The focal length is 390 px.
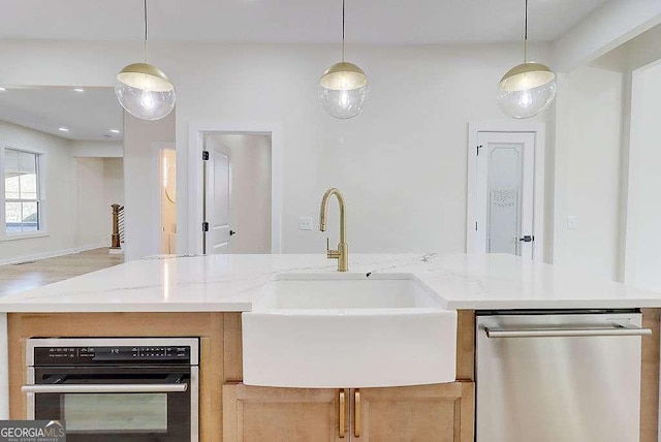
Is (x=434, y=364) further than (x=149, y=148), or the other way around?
(x=149, y=148)

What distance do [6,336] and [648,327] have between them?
200 cm

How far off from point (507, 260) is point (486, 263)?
20cm

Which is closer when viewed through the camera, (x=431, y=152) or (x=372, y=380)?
(x=372, y=380)

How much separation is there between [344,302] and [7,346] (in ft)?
3.78

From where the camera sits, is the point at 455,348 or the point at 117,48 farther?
the point at 117,48

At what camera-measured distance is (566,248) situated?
372 centimetres

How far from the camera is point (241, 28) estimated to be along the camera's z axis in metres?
3.42

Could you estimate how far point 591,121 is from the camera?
3.69 metres

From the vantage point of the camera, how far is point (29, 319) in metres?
1.18

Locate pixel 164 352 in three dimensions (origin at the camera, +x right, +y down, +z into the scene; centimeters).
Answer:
(-51, 40, 120)

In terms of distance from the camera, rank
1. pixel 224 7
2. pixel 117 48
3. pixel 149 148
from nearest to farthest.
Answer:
pixel 224 7, pixel 117 48, pixel 149 148

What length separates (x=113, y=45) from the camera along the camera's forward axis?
367cm

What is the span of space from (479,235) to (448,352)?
286 centimetres

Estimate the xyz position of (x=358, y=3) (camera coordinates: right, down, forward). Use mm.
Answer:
(219, -1674, 3002)

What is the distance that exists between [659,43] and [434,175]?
211 centimetres

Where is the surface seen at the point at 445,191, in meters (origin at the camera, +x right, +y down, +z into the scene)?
(1.13, -0.29, 3.81)

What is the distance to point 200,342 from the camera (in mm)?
1220

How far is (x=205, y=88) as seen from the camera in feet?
12.2

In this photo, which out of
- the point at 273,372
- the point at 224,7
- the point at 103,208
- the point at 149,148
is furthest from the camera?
the point at 103,208

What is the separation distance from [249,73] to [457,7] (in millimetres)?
1916

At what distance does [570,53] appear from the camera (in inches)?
135

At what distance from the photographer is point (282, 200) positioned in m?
3.79
